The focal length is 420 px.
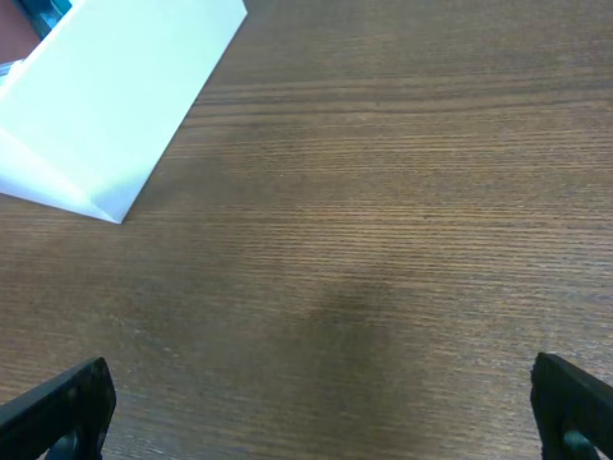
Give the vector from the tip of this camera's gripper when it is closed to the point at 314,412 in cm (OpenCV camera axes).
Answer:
(0.2, 4.1, 7.6)

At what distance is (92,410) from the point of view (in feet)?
0.29

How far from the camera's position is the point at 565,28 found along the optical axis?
0.785 feet

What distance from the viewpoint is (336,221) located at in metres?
0.21

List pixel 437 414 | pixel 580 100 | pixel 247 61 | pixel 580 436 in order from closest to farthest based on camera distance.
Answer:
pixel 580 436
pixel 437 414
pixel 580 100
pixel 247 61

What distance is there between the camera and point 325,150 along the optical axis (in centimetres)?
23.6

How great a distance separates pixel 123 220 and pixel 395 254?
0.16 m

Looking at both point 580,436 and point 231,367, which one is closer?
point 580,436

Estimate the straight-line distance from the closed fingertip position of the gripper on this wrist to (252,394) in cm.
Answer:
9.6

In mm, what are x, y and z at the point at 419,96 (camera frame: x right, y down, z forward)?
(66, -78, 239)

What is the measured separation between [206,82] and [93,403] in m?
0.24

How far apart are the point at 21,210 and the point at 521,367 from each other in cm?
29.9

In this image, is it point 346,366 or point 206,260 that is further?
point 206,260

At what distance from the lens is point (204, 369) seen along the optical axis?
0.19 meters

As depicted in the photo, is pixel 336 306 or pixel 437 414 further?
pixel 336 306

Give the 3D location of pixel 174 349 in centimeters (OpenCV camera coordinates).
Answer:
(-6.3, 5.7, 19.9)

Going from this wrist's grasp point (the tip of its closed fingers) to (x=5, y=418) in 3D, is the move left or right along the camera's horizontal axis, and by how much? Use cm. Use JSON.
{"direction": "left", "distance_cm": 4.9}

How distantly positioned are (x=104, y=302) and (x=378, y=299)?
5.69 inches

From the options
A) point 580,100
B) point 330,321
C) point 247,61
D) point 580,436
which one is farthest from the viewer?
point 247,61

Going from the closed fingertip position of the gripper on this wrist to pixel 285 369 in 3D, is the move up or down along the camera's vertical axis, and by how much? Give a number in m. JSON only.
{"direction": "down", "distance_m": 0.027}

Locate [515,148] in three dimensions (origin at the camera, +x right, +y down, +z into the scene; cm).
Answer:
(10.6, -4.1, 20.8)

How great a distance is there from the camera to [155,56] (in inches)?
9.28

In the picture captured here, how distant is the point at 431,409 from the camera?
162mm

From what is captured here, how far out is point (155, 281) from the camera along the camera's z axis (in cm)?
21.9

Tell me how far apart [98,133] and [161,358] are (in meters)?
0.12

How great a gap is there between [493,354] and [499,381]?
1.0 cm

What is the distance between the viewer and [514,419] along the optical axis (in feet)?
0.50
